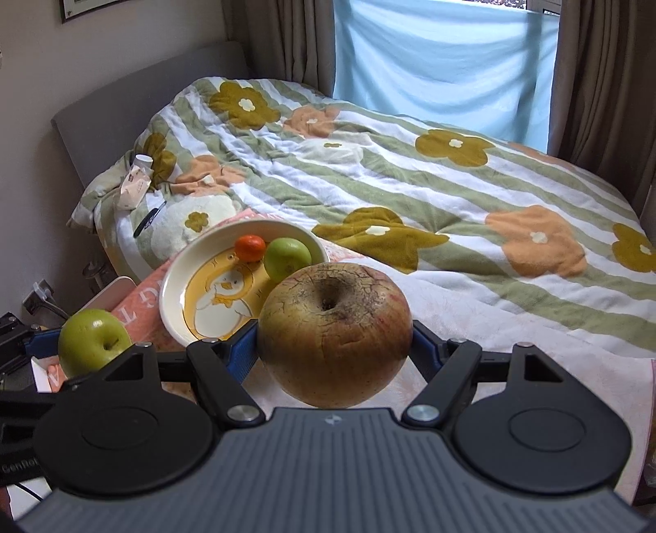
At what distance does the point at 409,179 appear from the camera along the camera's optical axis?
866mm

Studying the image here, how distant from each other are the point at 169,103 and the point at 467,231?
126.0 cm

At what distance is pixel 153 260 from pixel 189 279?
0.470 meters

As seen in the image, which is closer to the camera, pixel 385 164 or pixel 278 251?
pixel 278 251

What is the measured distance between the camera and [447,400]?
0.199 feet

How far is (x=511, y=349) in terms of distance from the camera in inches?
10.61

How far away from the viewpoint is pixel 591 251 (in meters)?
0.591

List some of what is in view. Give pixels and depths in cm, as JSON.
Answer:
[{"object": "green fruit", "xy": [287, 258], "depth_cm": 32.8}, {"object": "small mandarin", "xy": [250, 247], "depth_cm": 36.8}, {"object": "flowered quilt", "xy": [410, 185], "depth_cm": 84.6}, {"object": "plate", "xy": [176, 287], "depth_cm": 34.4}]

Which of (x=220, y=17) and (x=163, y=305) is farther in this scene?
(x=220, y=17)

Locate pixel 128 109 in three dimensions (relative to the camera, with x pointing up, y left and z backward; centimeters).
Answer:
(61.7, 87.5, -100.2)

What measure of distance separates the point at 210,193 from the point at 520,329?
0.872 m

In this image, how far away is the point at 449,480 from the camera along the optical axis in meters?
0.037

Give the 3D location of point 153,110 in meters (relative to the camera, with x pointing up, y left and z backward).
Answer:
(0.640, 0.802, -1.102)

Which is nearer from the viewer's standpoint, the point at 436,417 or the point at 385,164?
the point at 436,417

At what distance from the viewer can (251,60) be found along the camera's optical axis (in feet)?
4.836

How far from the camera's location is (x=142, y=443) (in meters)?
0.041

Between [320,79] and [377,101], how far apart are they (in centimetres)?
34.3

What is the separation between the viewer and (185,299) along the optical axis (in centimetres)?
34.5
